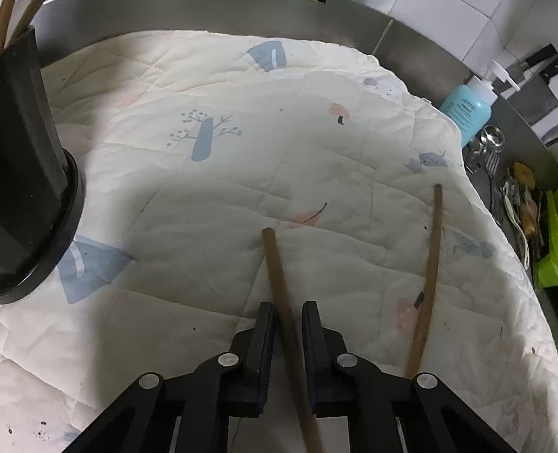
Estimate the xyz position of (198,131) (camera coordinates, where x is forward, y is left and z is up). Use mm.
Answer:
(180, 60, 71)

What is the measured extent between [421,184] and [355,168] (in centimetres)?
7.4

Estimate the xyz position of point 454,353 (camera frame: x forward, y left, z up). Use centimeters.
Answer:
(13.4, -12.0, -8.5)

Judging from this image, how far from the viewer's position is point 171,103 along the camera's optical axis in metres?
0.190

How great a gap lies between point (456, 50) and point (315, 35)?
23.9 centimetres

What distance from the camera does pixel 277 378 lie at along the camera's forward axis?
10.7 centimetres

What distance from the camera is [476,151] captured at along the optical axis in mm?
360

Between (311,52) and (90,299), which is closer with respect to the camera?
(90,299)

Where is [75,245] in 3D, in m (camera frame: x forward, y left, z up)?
(0.113, 0.113, -0.009)

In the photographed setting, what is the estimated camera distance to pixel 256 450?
0.086 metres

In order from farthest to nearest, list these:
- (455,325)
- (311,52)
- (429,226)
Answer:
(311,52) → (429,226) → (455,325)

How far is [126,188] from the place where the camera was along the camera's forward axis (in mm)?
140

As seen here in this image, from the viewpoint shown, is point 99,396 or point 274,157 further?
point 274,157

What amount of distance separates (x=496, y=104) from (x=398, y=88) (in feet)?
1.076

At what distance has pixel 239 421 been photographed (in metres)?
0.092

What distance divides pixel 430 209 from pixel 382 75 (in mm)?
236

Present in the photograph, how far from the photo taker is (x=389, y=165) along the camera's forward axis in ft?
0.719

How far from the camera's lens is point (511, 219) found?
0.916 ft

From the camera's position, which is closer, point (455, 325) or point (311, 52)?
point (455, 325)

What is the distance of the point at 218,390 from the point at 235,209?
105mm

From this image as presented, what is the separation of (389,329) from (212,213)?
122 mm

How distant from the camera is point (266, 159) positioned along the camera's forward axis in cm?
18.1

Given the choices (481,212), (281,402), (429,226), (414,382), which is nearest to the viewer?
(414,382)
